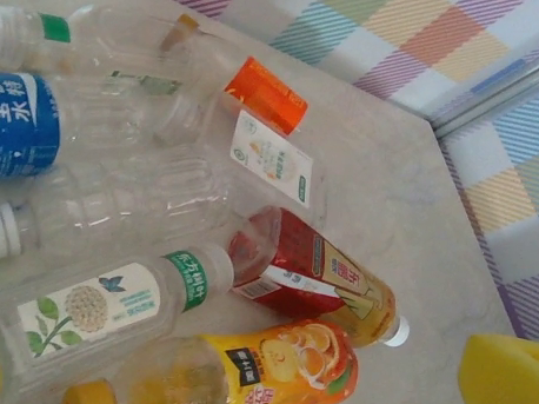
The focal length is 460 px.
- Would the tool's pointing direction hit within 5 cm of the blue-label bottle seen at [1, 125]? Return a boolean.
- False
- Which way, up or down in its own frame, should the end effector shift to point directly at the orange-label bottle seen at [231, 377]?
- For pointing at the orange-label bottle seen at [231, 377], the required vertical shift in the gripper frame is down.
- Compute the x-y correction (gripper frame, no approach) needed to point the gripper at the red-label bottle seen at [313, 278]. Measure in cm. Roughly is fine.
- Aligning the claw with the red-label bottle seen at [313, 278] in the gripper's frame takes 7 cm to the right and 14 cm down.
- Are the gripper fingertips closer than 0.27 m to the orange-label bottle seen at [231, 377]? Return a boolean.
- True
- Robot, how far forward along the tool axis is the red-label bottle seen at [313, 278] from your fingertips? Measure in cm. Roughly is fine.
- The forward distance from the fingertips along the tool axis to the red-label bottle seen at [313, 278] is 21 cm.
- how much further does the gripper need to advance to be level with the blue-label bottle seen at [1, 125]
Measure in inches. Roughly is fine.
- The axial distance from the jaws to the blue-label bottle seen at [1, 125] is 7 in.
